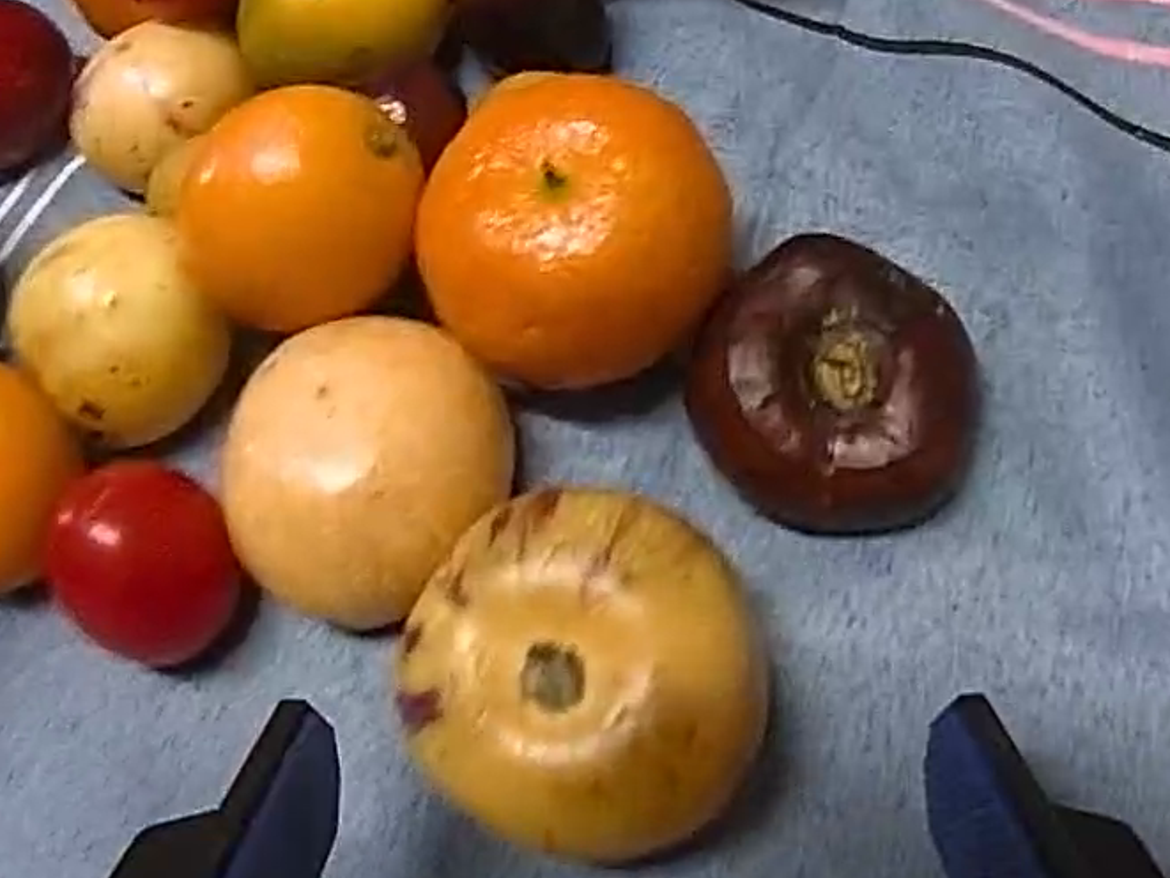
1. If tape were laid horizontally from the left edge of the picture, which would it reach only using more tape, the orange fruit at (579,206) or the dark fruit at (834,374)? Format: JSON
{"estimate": "the dark fruit"}
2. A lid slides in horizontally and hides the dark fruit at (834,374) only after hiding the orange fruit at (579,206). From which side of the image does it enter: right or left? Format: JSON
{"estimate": "left"}
